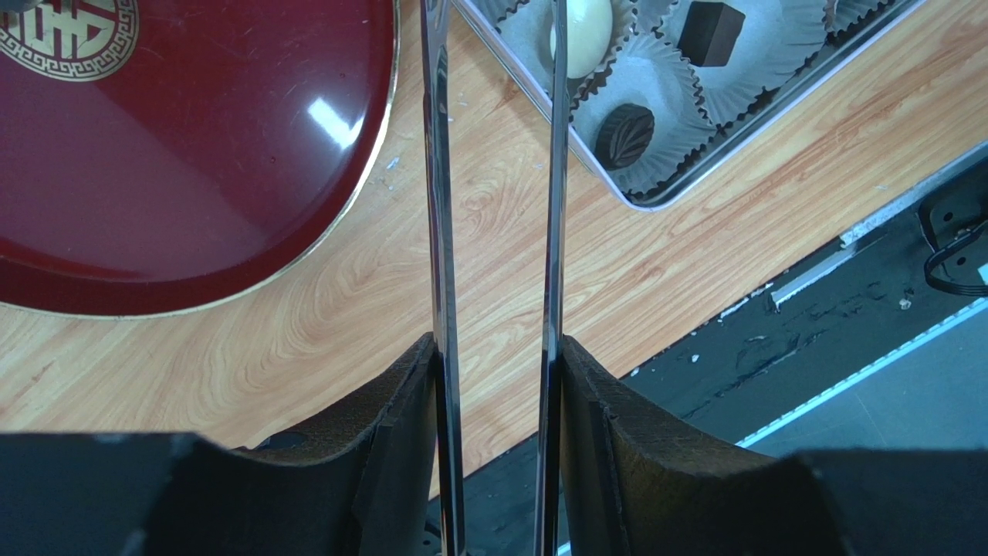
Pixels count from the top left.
### As seen from the camera, a string stretched from the gripper to the chocolate @ (701, 39) would run in which direction, left or right?
right

### Within the frame, could more equal-width items be lined up side by side to the right of the red plate @ (194, 110) than to its left?
yes

### Suppose the picture is shown in a mirror. Does the chocolate @ (701, 39) then appear on the right?
no

